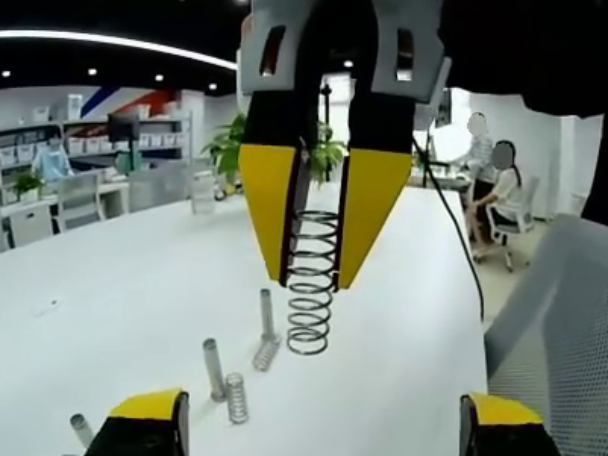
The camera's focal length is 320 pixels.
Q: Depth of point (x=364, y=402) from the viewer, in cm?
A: 23.3 cm.
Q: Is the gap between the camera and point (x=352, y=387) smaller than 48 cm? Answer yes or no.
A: Yes.
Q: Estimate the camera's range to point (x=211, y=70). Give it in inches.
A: 233.2 in.
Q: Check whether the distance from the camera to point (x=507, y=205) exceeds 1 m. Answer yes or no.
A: Yes.
